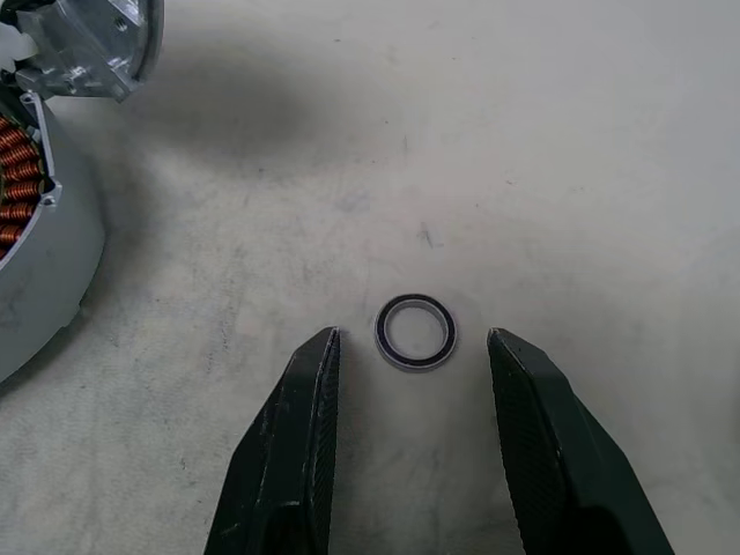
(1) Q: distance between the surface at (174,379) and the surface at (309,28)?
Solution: 0.131 m
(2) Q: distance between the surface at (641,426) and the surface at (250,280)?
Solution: 0.100 m
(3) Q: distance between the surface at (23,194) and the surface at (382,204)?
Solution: 0.087 m
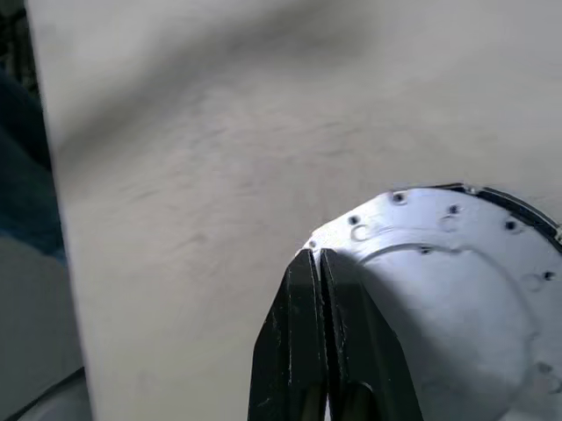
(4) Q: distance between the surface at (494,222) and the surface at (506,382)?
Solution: 0.040 m
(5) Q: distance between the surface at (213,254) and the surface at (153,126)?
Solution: 0.113 m
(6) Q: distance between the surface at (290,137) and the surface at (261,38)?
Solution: 0.094 m
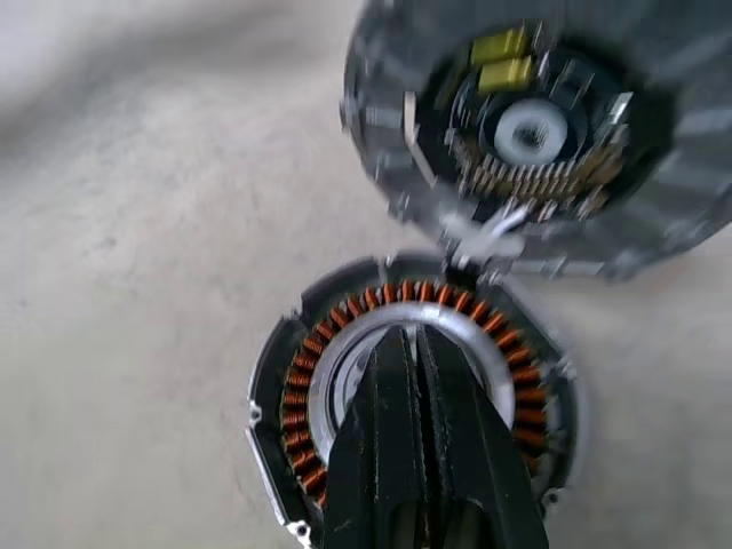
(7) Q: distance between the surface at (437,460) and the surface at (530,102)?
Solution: 0.079 m
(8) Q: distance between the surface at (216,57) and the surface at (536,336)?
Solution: 0.259 m
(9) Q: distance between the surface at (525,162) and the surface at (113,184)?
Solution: 0.211 m
